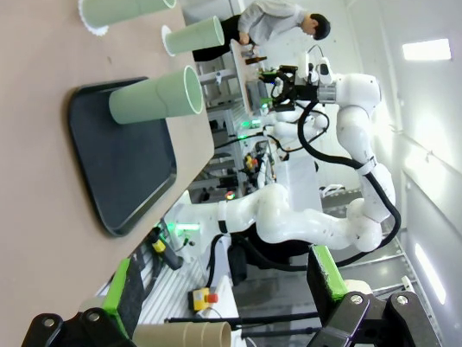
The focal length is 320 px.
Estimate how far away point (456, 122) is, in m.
2.30
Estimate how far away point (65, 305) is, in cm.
36.2
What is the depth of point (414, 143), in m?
3.24
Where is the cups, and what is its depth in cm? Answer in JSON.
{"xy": [158, 95], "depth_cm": 52.2}
